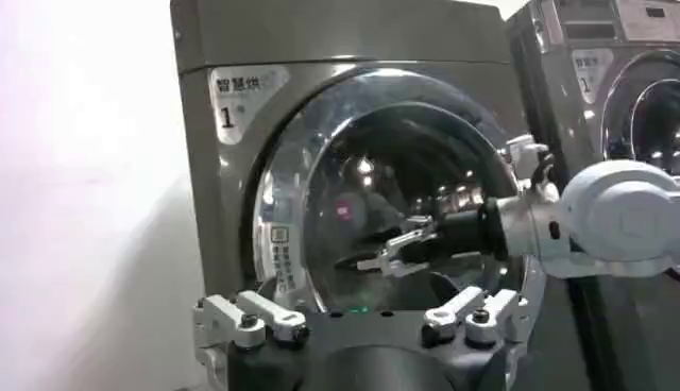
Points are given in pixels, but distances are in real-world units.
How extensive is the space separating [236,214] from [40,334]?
107.2 cm

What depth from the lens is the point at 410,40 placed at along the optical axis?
2.121ft

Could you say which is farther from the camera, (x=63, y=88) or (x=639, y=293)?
(x=63, y=88)

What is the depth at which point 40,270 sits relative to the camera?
1.14 metres

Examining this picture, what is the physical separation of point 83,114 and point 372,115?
118.5 centimetres

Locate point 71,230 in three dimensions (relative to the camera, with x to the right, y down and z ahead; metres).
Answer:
(-0.904, 0.116, 1.182)

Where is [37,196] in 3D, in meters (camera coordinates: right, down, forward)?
(-1.002, 0.000, 1.162)

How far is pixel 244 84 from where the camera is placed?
54.2 centimetres

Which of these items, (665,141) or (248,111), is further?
(665,141)

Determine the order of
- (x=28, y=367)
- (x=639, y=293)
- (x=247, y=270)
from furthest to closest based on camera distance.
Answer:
1. (x=28, y=367)
2. (x=639, y=293)
3. (x=247, y=270)

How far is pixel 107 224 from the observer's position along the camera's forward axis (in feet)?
4.01

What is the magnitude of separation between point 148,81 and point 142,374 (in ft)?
3.48

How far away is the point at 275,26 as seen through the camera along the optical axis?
567 millimetres

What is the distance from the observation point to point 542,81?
77.9 centimetres

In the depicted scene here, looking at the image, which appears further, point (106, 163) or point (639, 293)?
point (106, 163)

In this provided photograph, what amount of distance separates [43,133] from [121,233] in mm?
427

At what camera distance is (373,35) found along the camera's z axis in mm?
622

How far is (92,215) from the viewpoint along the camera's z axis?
1.21 m

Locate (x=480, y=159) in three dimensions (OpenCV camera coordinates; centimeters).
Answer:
(25.2, -6.3, 61.6)

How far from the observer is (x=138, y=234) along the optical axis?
1252 mm

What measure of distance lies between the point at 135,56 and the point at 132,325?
3.259 feet

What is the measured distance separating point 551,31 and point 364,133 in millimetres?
542

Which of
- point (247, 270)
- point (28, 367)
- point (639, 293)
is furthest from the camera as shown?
point (28, 367)
